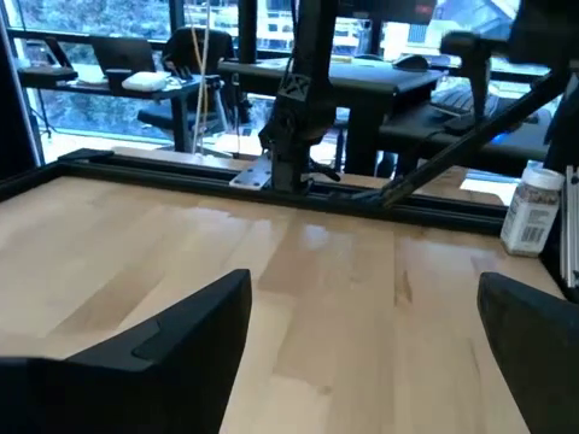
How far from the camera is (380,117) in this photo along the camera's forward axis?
830mm

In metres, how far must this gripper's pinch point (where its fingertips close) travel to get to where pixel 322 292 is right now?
0.296

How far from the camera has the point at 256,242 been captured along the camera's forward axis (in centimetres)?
48.1

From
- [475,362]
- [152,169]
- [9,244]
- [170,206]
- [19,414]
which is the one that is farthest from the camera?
[152,169]

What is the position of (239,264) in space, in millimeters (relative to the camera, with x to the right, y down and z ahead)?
(-55, 53, 439)

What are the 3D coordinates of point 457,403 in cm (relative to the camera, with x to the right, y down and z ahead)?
(12.6, 13.9, 28.0)

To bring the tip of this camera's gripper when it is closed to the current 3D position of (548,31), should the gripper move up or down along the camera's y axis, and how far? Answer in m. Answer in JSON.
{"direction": "up", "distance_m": 0.182}

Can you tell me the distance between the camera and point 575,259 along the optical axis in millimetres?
430

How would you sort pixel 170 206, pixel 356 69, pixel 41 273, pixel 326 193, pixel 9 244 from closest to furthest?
1. pixel 41 273
2. pixel 9 244
3. pixel 170 206
4. pixel 326 193
5. pixel 356 69

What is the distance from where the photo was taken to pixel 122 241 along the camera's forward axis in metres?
0.472

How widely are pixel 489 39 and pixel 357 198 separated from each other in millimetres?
261

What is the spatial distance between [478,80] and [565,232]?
219 mm

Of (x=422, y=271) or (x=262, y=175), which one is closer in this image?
(x=422, y=271)

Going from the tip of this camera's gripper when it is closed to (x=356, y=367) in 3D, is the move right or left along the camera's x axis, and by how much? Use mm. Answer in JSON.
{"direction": "right", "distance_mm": 35}

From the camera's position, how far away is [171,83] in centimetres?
203.4

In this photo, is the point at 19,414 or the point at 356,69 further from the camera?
the point at 356,69

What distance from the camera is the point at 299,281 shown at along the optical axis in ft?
1.358

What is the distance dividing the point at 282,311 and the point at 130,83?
1.792 meters

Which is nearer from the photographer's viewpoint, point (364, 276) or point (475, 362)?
point (475, 362)

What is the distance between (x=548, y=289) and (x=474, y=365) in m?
0.178

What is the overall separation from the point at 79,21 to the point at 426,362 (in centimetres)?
341.3

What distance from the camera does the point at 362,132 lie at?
0.856 m

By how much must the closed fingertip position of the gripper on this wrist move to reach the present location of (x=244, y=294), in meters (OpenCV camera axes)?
(-0.030, -0.001, -0.010)

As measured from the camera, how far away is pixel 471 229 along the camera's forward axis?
52.9 cm

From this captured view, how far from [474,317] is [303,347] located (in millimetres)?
175

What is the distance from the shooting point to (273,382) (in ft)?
0.965

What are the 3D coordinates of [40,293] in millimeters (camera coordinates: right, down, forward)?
(-232, 72, 380)
